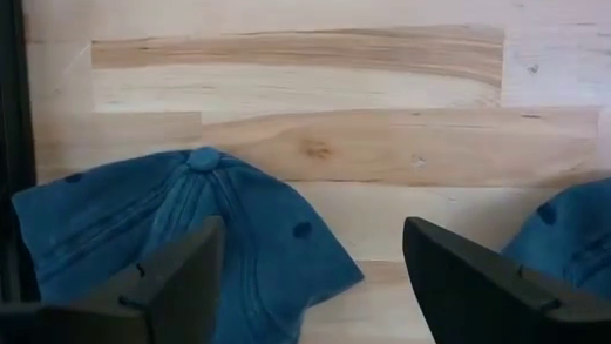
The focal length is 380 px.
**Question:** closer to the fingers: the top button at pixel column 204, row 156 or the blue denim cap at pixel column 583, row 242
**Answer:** Pretty sure it's the top button.

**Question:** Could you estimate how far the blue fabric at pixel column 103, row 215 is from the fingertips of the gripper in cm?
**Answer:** About 15.4 centimeters straight-line.

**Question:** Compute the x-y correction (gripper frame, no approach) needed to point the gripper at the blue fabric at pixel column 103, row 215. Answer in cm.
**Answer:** In the end effector's frame, pointing the fingers straight at the blue fabric at pixel column 103, row 215 calls for a shift of 11.1 centimeters left and 4.6 centimeters down.

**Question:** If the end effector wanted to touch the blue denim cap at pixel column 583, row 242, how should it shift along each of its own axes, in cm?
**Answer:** You'd move 14.1 centimeters right, 4.5 centimeters down and 6.7 centimeters forward.

